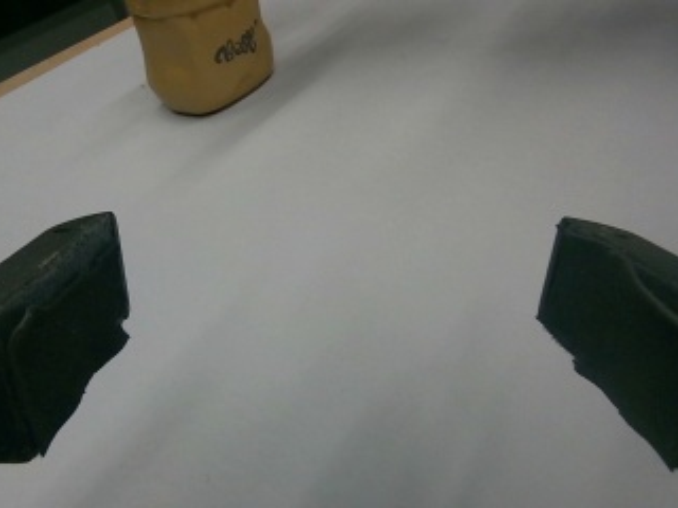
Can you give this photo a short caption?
Open gripper over a white tabletop
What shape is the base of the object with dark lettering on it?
Its base is roughly round, with softly rounded corners.
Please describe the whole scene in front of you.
My two dark gripper fingers are open on either side of a mostly bare white surface with soft shadows across it. A tan, cup-like object with dark lettering stands near the top left, partly cut off by the edge of the view. Beyond the surface's light brown edge, the corner is dark.
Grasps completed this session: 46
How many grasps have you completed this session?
46 grasps
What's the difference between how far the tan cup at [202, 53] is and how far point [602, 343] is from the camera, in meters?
0.177
